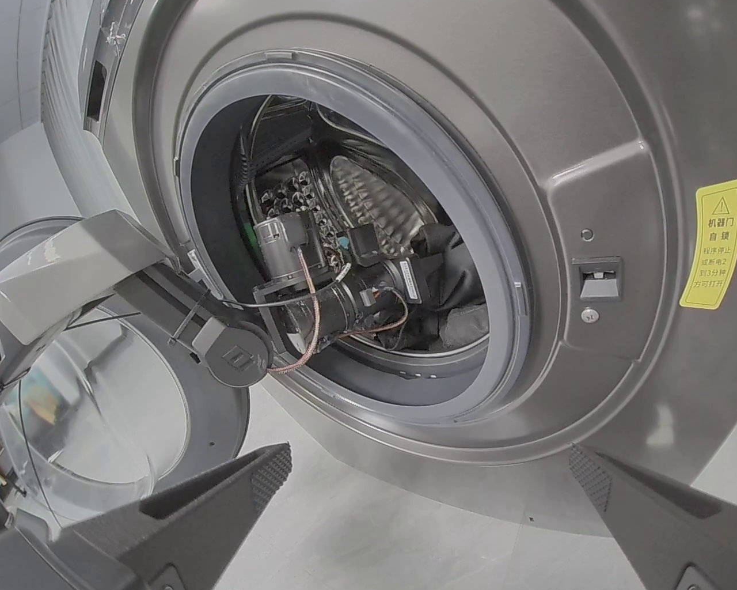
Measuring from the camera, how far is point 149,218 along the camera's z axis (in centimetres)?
33.1

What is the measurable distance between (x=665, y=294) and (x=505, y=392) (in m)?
0.12

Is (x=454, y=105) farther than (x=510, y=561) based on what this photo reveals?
No

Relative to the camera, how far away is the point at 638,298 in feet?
0.32

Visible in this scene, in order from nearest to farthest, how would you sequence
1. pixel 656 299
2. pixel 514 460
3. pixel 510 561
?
pixel 656 299, pixel 514 460, pixel 510 561

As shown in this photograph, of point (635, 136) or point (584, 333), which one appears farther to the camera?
point (584, 333)

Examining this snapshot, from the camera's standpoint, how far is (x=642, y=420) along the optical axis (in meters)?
0.13

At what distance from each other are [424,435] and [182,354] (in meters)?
0.30

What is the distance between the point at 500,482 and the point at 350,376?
8.34 inches

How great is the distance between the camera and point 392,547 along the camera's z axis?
16.93 inches

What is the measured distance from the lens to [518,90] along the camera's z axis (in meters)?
0.08

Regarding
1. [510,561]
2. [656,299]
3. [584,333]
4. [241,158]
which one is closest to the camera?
[656,299]

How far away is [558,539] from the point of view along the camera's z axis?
1.022ft

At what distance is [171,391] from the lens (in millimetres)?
348

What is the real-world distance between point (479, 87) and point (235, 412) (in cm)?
44.0

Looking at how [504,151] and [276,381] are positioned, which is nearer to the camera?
[504,151]

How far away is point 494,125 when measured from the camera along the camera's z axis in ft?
0.32

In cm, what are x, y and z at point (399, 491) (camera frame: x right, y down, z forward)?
(4.8, 38.3, 52.0)

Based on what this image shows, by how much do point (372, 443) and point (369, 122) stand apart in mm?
391

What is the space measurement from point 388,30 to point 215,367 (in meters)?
0.26

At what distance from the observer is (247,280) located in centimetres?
33.9

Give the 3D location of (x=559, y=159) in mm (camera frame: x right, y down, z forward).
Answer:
(69, -51, 90)

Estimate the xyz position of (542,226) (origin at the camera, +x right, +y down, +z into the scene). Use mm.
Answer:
(71, -29, 109)
